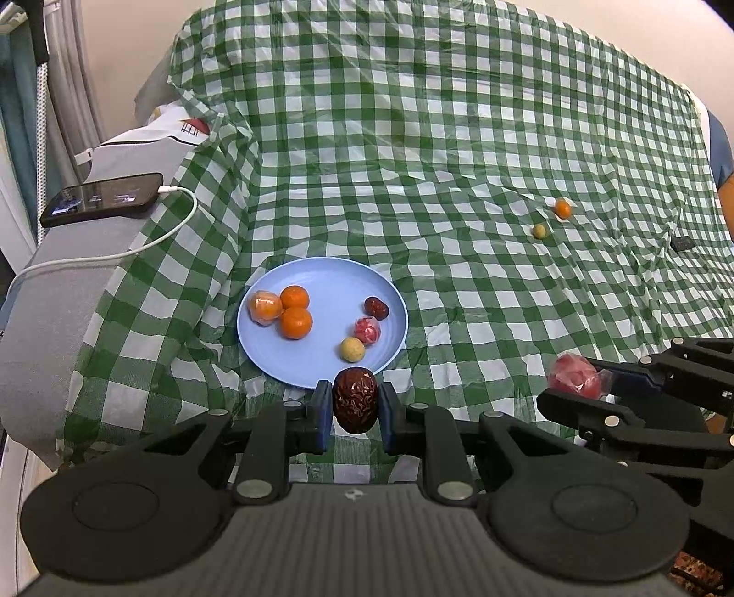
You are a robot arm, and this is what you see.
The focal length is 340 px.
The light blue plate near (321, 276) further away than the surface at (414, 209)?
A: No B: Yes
A

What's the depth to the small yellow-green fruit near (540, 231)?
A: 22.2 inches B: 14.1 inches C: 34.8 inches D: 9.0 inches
A

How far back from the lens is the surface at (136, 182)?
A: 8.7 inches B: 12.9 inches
B

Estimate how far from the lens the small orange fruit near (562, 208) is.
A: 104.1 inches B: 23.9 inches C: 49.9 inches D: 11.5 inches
B

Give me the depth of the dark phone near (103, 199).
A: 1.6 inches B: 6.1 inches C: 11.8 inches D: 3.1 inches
C

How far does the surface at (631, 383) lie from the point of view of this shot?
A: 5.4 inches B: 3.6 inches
A

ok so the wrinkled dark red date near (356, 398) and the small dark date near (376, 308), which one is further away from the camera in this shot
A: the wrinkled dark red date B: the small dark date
B

